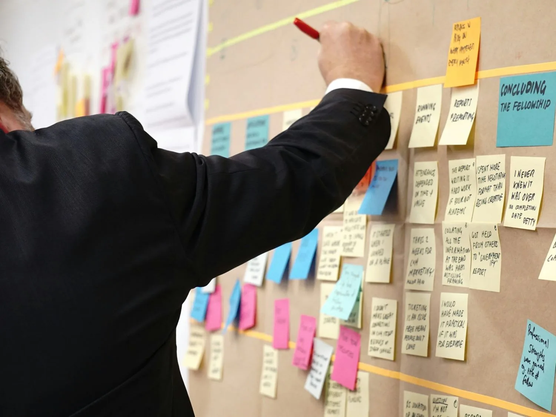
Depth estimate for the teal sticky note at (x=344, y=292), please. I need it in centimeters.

approx. 103.3 cm

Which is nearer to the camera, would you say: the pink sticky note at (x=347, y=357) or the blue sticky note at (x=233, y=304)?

the pink sticky note

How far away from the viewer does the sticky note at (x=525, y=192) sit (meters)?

approx. 0.871 m

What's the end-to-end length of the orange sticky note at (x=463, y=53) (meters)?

approx. 0.077 m

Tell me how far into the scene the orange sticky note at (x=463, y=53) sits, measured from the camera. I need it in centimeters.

approx. 92.6 cm

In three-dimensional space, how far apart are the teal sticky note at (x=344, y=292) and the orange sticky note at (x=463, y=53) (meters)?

approx. 0.323 m

